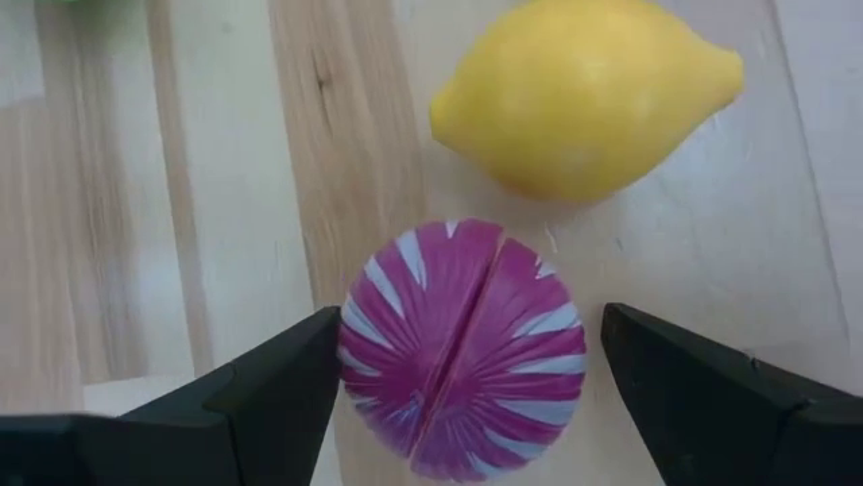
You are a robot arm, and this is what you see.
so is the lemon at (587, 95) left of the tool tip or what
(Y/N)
N
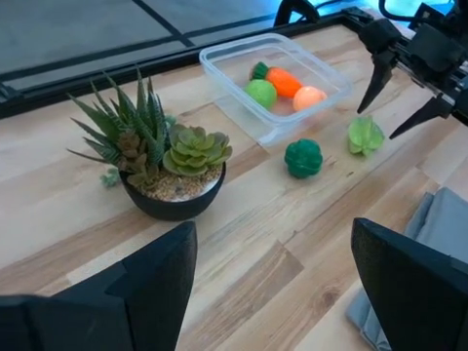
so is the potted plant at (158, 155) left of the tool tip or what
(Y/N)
Y
